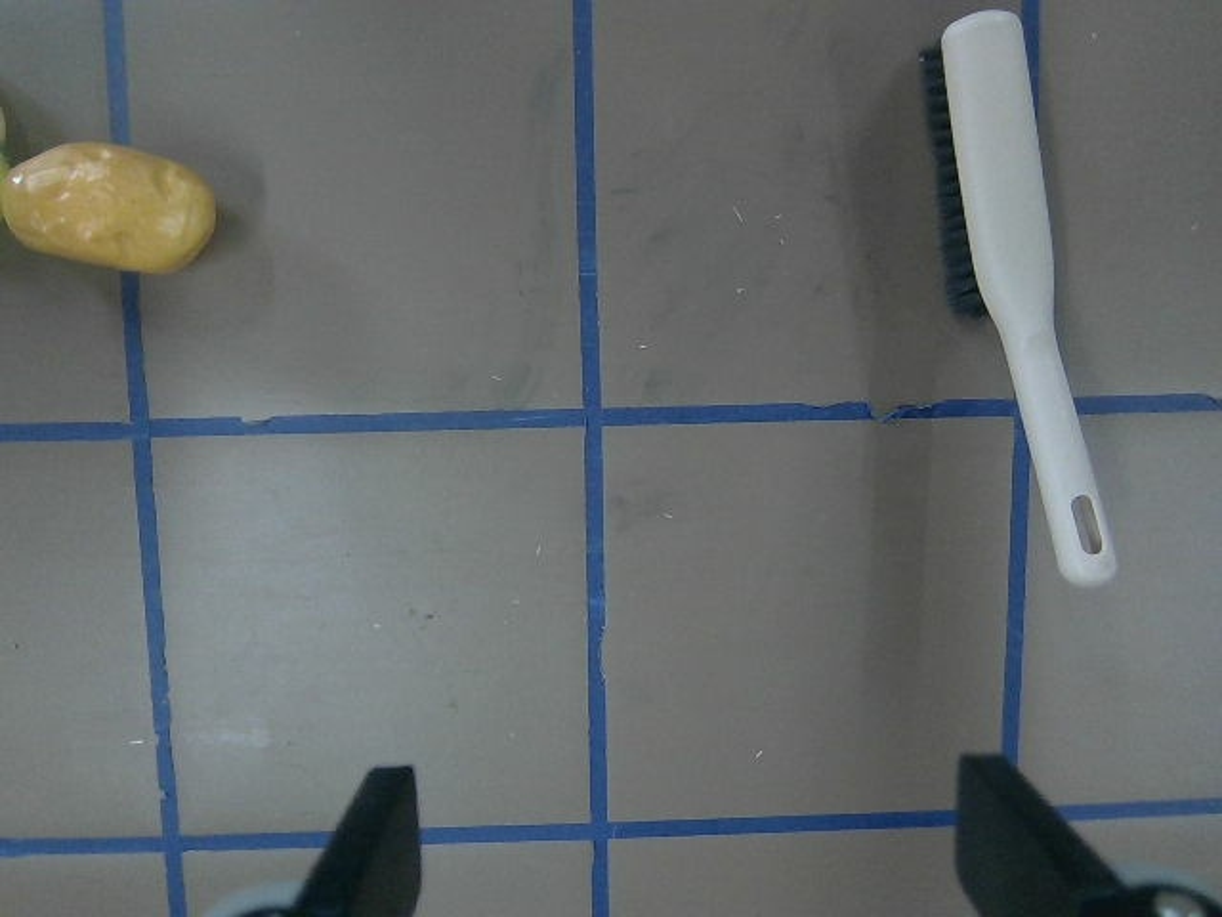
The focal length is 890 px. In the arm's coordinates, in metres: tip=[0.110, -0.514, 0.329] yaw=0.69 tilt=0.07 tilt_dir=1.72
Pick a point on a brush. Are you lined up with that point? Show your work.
Brush: at (978, 77)
Spot straight below the gripper: (622, 537)
Gap right in the picture ≈ 0.171 m
Gap up in the picture ≈ 0.223 m
Picture right, in the arm's axes = (cos(yaw), sin(yaw)) = (cos(0.69), sin(0.69)) = (0.771, 0.637)
Picture up, in the arm's axes = (-sin(yaw), cos(yaw)) = (-0.637, 0.771)
Move = gap right · picture right + gap up · picture up = 0.171 · (0.771, 0.637) + 0.223 · (-0.637, 0.771) = (-0.010, 0.281) m
Goal = tip + move = (0.110, -0.514) + (-0.010, 0.281) = (0.100, -0.233) m
Length of the move = √((-0.010)² + 0.281²) = 0.281 m
Lined up (within 0.02 m)? 0.281 ≥ 0.02, so no
